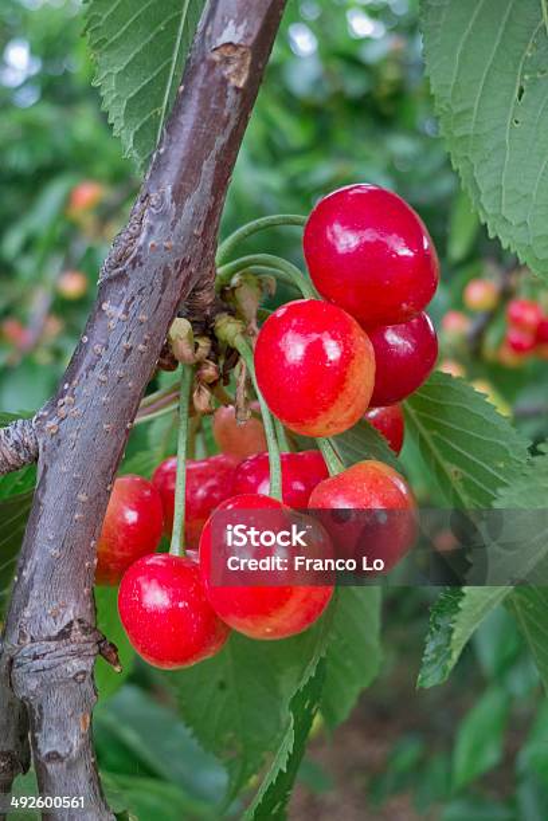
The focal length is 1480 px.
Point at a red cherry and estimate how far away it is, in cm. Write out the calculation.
Position in the image: (261, 598)
Edges: (223, 502), (286, 636)
Span in the image = sqrt((286 - 223)^2 + (636 - 502)^2) = 148 px
Real span: about 2.3 cm
Depth = focal length * real span / span in the image = 1480 * 2.3 / 148 = 23.0 cm
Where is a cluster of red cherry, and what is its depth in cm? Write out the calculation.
Position in the image: (310, 403)
Edges: (149, 660), (415, 213)
Span in the image = sqrt((415 - 149)^2 + (660 - 213)^2) = 520 px
Real span: about 8.4 cm
Depth = focal length * real span / span in the image = 1480 * 8.4 / 520 = 23.9 cm
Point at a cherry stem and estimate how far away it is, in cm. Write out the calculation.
Position in the image: (181, 463)
Edges: (176, 554), (187, 366)
Span in the image = sqrt((187 - 176)^2 + (554 - 366)^2) = 188 px
Real span: about 3.1 cm
Depth = focal length * real span / span in the image = 1480 * 3.1 / 188 = 24.4 cm
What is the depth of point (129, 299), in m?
0.22
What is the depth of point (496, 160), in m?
0.24
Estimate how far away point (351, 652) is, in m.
0.34
